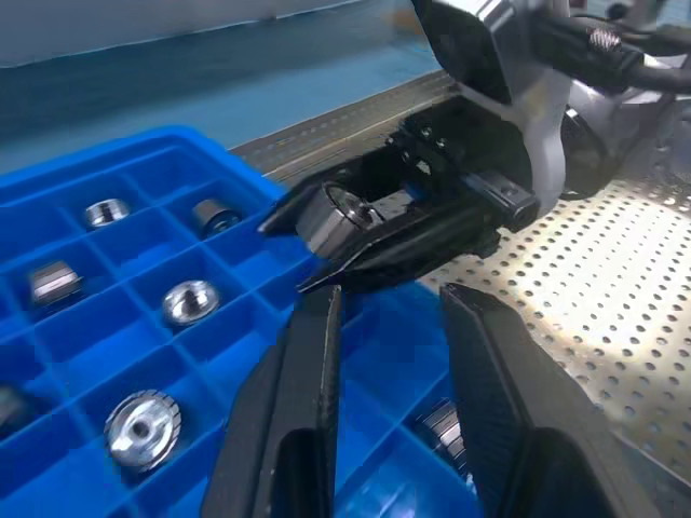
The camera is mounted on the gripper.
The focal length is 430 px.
Compare the surface at x=342, y=204 with the surface at x=276, y=409: which one is closer to the camera?
the surface at x=276, y=409
Does the surface at x=501, y=83 lie beyond 0.3m of the camera?
nope
What distance is there between the surface at x=390, y=251 and the surface at x=342, y=204?
approx. 0.029m
How much is the distance from the surface at x=199, y=215 to the surface at x=564, y=25?
approx. 0.258m
What's the camera depth reading for the surface at x=390, y=251?
approx. 0.152m
Let me know how far beyond the surface at x=564, y=25 the surface at x=199, y=215 sits along the viewing direction.
approx. 0.194m
